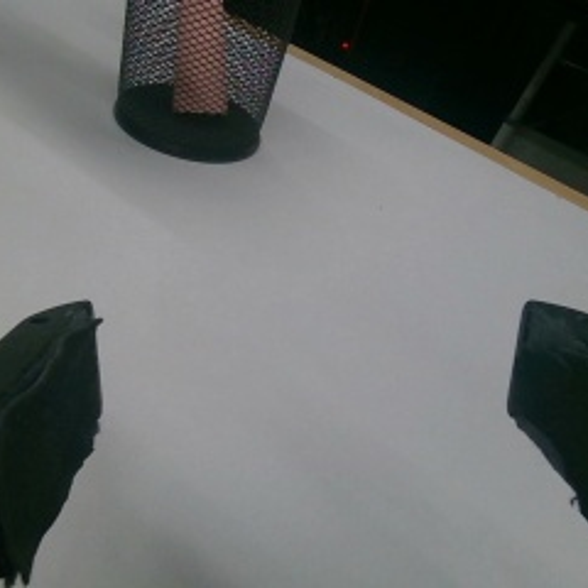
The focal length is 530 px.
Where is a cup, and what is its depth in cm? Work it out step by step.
Location: (202, 82)
Endpoints: (120, 65), (276, 84)
Apparent span = √((276 − 120)² + (84 − 65)²) = 157 px
Actual span ≈ 8.0 cm
Distance from the camera = focal length × actual span ÷ apparent span = 530 × 8.0 ÷ 157 = 27.0 cm
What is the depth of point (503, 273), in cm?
27.7
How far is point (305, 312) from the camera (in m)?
0.209
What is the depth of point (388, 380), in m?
0.194
